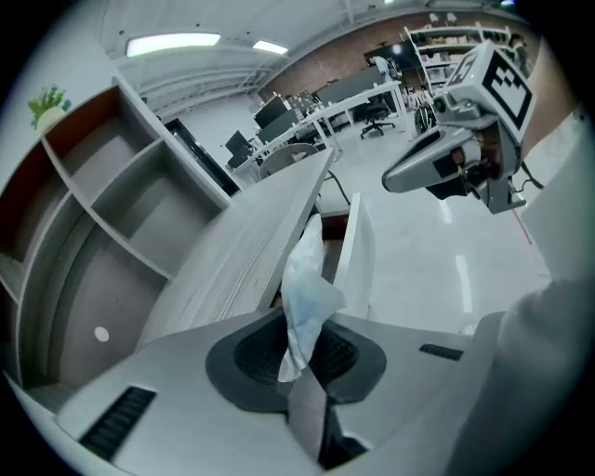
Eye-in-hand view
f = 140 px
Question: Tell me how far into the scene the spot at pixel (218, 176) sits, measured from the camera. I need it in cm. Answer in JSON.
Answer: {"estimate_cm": 296.9}

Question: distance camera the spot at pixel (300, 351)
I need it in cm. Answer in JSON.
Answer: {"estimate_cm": 8.3}

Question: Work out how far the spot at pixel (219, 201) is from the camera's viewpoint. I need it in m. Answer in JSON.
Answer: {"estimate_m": 0.395}

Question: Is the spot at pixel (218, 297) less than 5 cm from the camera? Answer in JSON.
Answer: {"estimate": false}

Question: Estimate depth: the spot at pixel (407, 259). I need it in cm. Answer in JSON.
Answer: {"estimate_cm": 70.6}

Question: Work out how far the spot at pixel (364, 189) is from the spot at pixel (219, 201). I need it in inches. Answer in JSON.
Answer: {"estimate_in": 53.0}

